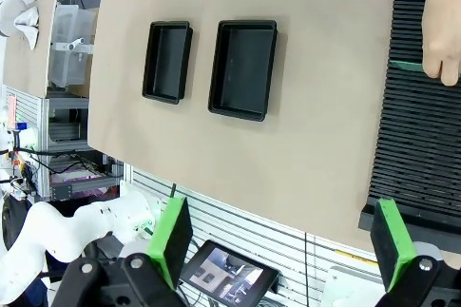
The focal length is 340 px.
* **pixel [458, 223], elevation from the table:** 25 mm
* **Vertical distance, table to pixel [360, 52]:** 0 mm
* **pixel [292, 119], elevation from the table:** 0 mm
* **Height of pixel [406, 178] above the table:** 21 mm
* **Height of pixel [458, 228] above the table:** 31 mm
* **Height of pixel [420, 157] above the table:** 21 mm
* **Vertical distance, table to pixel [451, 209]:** 20 mm
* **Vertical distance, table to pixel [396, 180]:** 20 mm
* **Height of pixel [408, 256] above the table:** 446 mm
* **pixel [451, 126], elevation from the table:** 19 mm
